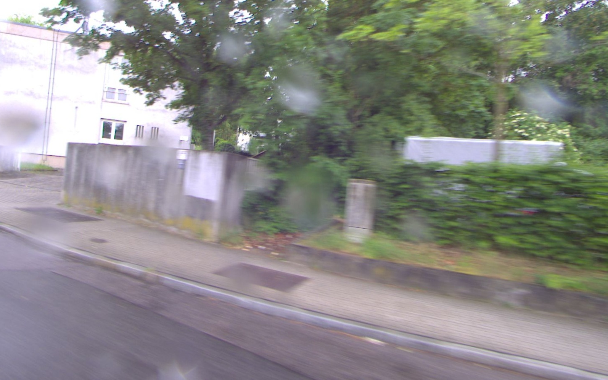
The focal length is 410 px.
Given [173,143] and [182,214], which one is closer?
[182,214]

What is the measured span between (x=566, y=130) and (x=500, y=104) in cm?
2054

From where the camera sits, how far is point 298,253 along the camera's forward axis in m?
7.28

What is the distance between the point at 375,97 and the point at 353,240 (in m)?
5.30

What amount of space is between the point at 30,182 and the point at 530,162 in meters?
18.2

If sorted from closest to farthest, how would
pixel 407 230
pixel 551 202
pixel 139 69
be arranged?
pixel 551 202, pixel 407 230, pixel 139 69

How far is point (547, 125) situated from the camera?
81.4ft

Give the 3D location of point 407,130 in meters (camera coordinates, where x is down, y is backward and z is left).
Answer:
(-1.39, -10.32, -2.50)

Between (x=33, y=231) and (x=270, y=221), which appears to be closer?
(x=33, y=231)

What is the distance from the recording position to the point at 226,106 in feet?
41.0

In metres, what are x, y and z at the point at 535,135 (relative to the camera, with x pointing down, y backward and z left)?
(-2.88, -23.54, -12.48)

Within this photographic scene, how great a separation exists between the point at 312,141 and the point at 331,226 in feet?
16.7

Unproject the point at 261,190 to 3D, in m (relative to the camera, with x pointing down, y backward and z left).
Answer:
(0.00, -10.10, 1.05)

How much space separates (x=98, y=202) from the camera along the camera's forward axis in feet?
34.2

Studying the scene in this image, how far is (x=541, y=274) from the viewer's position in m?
6.64

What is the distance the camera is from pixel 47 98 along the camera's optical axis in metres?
25.8

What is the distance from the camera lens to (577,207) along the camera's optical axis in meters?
6.77

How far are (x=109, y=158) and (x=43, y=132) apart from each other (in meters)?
19.8

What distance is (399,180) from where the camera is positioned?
7.82 meters

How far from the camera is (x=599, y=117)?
1148 inches

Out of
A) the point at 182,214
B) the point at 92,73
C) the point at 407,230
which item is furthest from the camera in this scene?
the point at 92,73

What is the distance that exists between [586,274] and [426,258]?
2325 mm
